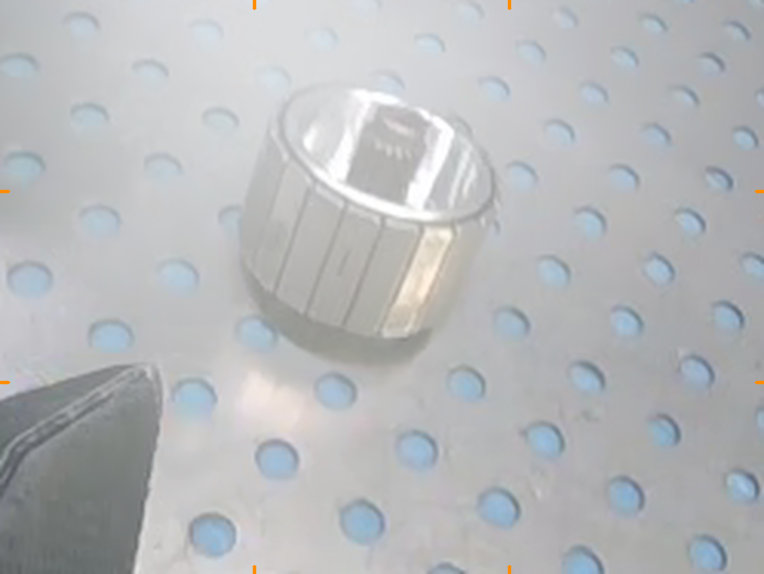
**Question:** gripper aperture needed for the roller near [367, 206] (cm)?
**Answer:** 3.5 centimeters.

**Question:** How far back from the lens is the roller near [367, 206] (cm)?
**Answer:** 16.8 centimeters.

